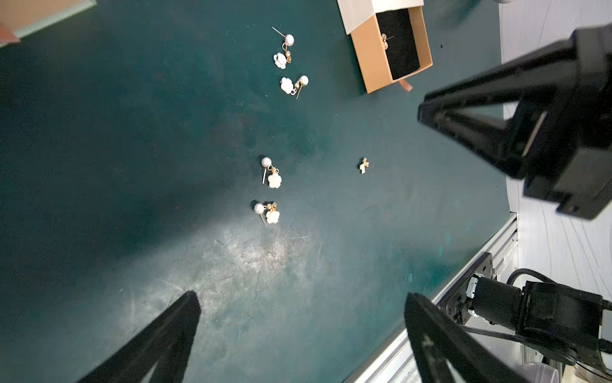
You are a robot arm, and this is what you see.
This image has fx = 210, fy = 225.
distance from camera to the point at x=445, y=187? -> about 33.5 cm
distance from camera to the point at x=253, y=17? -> about 16.1 cm
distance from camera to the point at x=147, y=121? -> about 12.8 cm
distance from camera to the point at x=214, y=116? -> about 14.8 cm
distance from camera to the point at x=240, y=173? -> about 15.9 cm
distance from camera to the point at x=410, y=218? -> about 28.2 cm
